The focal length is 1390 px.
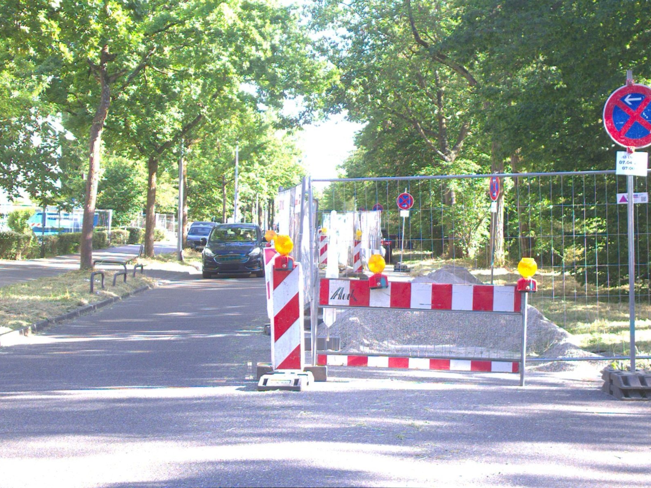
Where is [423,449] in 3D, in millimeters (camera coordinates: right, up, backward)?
(673, -1406, -9623)

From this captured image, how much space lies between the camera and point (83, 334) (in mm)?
20359

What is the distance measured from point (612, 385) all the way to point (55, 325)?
10163 millimetres

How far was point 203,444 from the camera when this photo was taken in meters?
9.84

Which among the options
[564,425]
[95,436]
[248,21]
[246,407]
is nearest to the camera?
[95,436]

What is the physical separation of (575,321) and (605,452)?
36.8 ft

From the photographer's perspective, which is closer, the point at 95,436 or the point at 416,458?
the point at 416,458

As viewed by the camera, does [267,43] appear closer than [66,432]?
No

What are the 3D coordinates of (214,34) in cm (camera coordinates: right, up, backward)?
(-282, 527, -3531)

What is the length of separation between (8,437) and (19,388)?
340 cm

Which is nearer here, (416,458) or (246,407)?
(416,458)

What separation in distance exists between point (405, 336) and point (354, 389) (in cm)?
514

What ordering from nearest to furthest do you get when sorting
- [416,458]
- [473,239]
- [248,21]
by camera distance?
[416,458]
[248,21]
[473,239]

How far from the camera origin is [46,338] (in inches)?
779

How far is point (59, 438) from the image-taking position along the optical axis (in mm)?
10213

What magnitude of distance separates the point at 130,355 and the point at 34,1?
288 inches

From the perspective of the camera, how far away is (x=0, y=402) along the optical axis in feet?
41.0

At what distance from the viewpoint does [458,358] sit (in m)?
16.6

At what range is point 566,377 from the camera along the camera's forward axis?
1463 cm

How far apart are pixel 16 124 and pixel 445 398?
35.6 m

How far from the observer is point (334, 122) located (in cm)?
5439

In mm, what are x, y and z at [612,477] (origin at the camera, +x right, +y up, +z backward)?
(1796, -1453, -8768)

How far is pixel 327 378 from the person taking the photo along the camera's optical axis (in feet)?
44.7
